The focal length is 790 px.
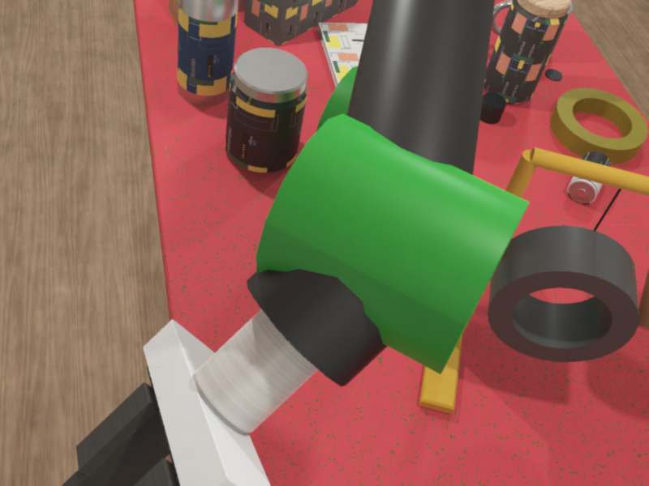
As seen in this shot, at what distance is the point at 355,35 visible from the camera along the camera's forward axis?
1040 mm

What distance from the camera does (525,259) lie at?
611mm

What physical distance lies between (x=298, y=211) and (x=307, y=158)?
2.6 cm

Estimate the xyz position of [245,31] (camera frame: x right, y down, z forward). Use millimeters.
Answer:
(-102, -274, 1026)

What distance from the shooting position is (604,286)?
58.9cm

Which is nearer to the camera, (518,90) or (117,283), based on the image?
(518,90)

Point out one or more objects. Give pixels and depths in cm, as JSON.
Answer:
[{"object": "cap", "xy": [492, 108], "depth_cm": 96.0}, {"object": "coin", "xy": [553, 74], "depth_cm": 106.5}, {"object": "jar", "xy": [265, 109], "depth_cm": 78.8}]

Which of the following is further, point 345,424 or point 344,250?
point 345,424

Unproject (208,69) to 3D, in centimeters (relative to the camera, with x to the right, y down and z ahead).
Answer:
(-12.8, -19.3, 88.0)

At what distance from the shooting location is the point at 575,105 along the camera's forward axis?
3.292 ft

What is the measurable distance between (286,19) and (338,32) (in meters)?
0.080

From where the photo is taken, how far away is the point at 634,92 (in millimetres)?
2609

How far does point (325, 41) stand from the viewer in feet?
3.347

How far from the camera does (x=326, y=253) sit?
38.0cm

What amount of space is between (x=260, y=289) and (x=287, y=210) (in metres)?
0.045

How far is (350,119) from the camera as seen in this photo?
1.370 feet

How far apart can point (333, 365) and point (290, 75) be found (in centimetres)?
46.7

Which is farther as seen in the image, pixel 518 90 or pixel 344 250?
pixel 518 90
